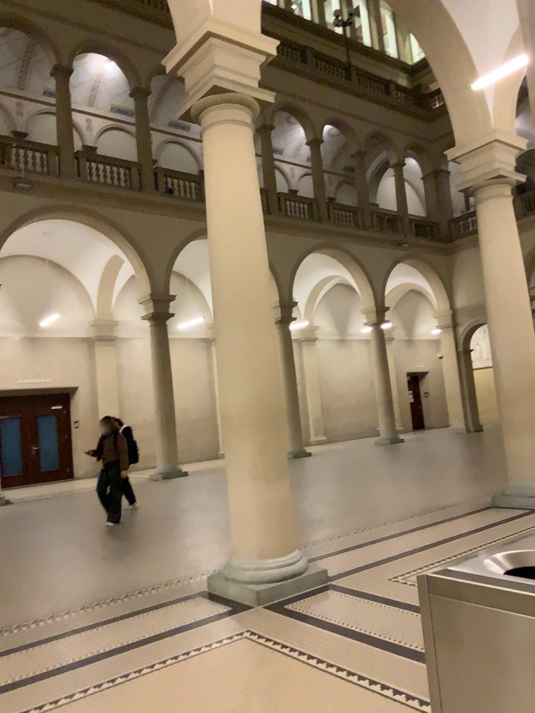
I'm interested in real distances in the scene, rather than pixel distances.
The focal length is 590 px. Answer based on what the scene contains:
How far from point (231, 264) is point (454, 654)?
390 cm

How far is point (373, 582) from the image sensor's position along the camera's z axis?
4.62 meters

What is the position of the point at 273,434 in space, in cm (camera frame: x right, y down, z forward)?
(6, 69, 481)

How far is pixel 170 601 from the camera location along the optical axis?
4.54m

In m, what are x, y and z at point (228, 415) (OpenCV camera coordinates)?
(-0.31, 0.54, 4.86)

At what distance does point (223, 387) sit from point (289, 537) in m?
1.35

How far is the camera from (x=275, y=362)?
492 centimetres

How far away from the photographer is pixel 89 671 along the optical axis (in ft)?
11.4

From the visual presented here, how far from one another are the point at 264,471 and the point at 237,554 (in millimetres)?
783

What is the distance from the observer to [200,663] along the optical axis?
3.45 m

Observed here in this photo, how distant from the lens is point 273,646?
361 cm

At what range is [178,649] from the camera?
145 inches

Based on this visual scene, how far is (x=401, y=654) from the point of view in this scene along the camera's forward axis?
334cm

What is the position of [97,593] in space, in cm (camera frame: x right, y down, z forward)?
(-136, 197, 478)

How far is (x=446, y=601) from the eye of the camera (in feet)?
4.61
